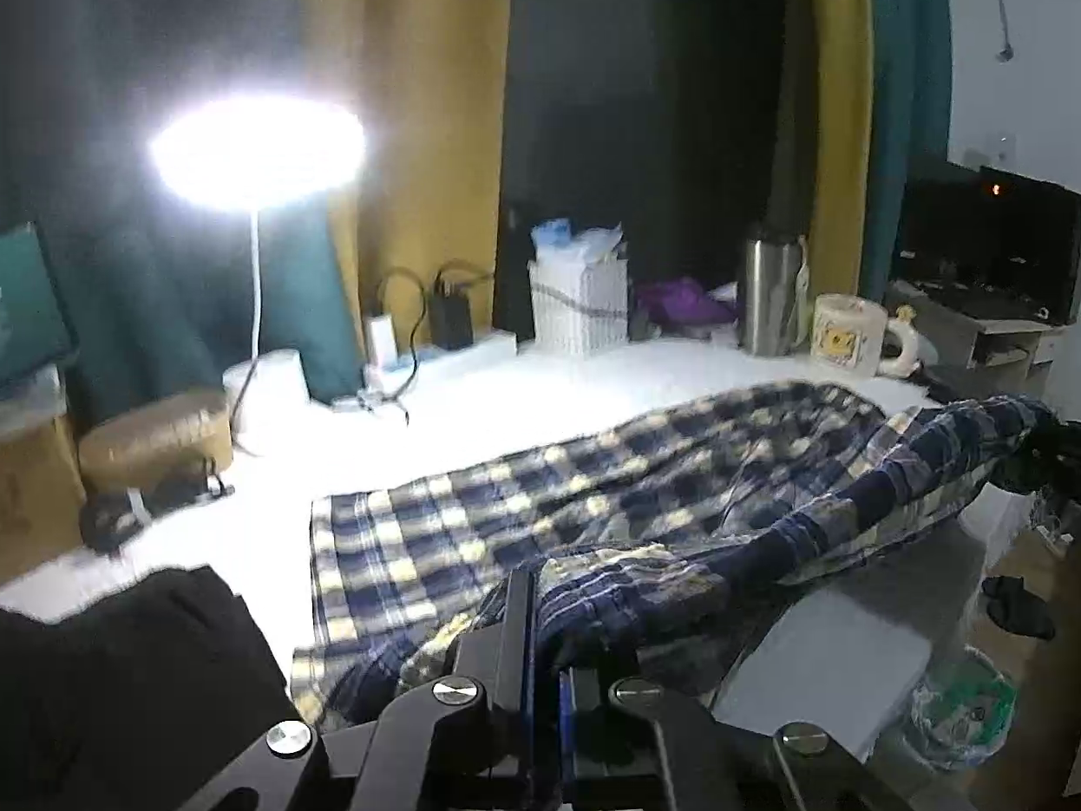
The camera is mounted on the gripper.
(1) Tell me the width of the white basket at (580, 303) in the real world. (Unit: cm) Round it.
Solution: 12 centimeters.
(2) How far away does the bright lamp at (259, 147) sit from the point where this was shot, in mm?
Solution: 309 millimeters.
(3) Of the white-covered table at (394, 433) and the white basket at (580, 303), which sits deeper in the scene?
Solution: The white basket.
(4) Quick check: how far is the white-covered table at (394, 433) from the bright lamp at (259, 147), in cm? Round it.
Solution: 30 centimeters.
